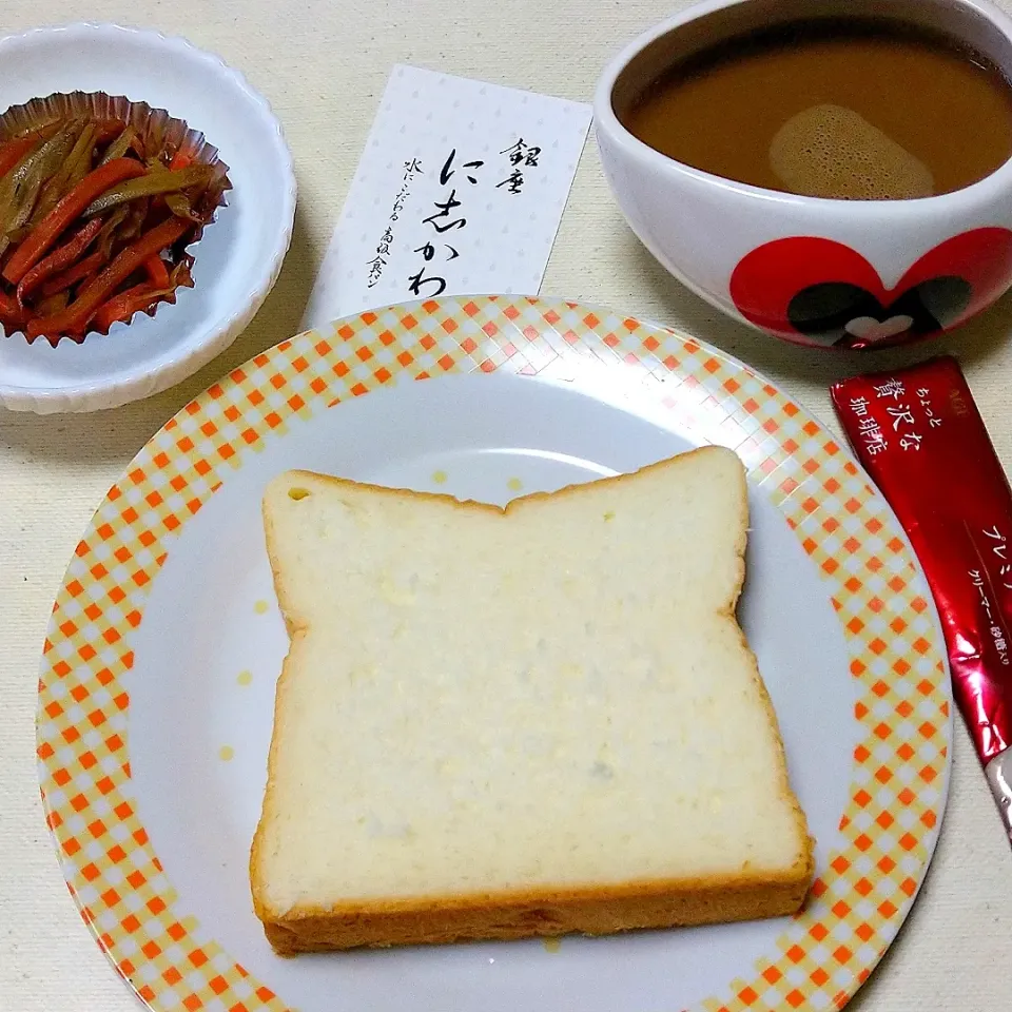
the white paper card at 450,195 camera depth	18.1 inches.
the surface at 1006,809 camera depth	14.9 inches.
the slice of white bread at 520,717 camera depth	14.5 inches.
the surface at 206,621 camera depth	15.6 inches.
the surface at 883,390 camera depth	16.5 inches.
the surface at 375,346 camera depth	16.5 inches.
